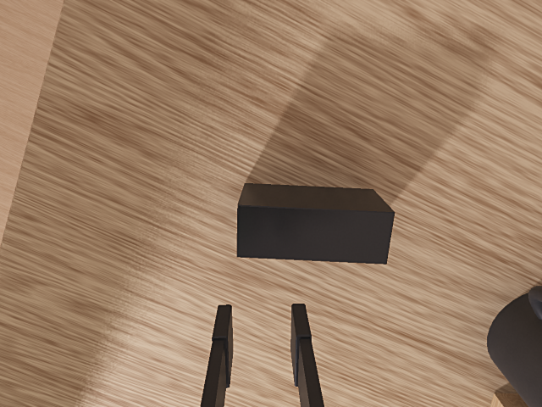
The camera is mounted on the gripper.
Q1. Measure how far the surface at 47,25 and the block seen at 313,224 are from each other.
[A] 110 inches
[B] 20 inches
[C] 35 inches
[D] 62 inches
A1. [C]

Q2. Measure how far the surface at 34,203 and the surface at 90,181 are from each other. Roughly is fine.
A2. 2 inches.

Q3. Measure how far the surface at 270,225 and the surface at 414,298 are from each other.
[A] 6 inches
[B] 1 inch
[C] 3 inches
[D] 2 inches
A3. [A]

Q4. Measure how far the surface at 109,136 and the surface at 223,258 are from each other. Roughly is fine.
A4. 4 inches.

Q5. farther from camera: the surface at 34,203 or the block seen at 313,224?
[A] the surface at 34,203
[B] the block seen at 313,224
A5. [A]

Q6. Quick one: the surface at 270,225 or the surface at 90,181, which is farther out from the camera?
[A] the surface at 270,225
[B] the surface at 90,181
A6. [B]

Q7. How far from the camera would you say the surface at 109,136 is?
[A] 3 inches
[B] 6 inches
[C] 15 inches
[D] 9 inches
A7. [D]

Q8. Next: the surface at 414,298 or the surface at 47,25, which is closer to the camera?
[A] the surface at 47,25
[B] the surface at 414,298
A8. [B]

